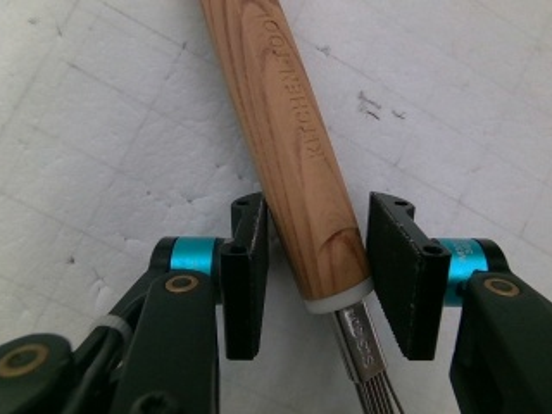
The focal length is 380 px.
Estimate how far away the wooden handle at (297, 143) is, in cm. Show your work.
Physical span ≈ 1.7 cm
Edges: (253, 159), (327, 134)
Apparent span = √((327 - 253)² + (159 - 134)²) = 78 px
Depth = focal length × physical span / apparent span = 380 × 1.7 / 78 = 8.3 cm
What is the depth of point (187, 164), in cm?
10.2
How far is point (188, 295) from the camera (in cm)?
6.1
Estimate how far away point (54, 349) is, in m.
0.05
